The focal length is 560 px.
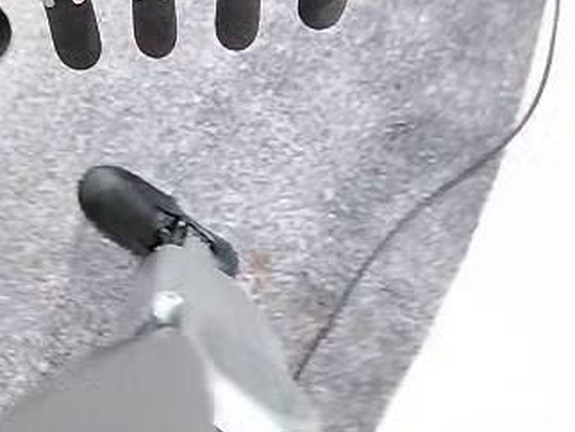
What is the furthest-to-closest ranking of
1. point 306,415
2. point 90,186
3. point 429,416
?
1. point 429,416
2. point 90,186
3. point 306,415

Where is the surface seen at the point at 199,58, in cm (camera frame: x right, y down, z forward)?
(-9.9, -18.0, 62.4)

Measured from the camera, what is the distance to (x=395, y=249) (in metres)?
0.687

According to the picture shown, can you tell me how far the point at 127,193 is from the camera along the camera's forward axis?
1.857 feet

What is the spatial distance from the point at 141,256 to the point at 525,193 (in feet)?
1.529

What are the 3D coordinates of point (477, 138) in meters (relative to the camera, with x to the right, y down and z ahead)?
(0.224, -0.095, 0.722)

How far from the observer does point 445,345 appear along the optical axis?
2.302 feet

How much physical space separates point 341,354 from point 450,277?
6.20 inches

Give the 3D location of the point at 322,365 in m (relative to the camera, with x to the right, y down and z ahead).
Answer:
(0.036, 0.164, 0.658)

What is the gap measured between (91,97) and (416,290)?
1.409ft

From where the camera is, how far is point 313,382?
654mm

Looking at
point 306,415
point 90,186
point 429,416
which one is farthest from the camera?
point 429,416

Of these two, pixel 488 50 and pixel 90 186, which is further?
pixel 488 50

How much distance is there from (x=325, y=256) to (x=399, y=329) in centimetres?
11.7

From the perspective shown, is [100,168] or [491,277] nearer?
[100,168]

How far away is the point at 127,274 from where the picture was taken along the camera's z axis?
0.598 meters

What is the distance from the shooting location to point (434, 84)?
709 millimetres

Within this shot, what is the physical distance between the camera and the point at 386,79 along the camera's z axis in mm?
690

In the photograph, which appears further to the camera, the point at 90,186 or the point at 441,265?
the point at 441,265

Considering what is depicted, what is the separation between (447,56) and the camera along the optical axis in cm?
71.6

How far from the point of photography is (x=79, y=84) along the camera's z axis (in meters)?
0.584

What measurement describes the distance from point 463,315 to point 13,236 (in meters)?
0.514
